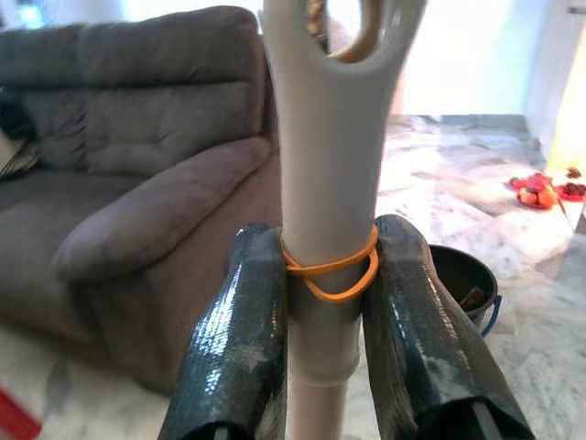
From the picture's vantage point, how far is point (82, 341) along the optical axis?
95.3 cm

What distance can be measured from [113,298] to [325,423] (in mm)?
853

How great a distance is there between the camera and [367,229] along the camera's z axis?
0.249 ft

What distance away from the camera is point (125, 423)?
95.6 cm

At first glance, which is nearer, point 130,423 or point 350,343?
point 350,343

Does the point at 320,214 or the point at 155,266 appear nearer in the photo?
the point at 320,214

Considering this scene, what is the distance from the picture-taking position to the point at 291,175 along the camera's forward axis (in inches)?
2.76

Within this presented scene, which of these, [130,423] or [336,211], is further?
[130,423]

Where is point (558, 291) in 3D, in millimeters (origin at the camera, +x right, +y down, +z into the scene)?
(880, 245, 1243)

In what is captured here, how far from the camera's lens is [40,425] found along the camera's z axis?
0.962m

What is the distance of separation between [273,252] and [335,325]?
2.4 centimetres

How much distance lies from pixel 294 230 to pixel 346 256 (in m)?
0.012

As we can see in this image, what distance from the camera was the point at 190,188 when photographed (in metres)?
0.909

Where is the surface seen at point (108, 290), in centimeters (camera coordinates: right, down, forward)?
(-41.7, 16.0, 83.6)

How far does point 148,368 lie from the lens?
934 millimetres

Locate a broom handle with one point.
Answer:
(330,137)

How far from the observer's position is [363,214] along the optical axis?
73mm

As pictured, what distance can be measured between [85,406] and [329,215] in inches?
47.76
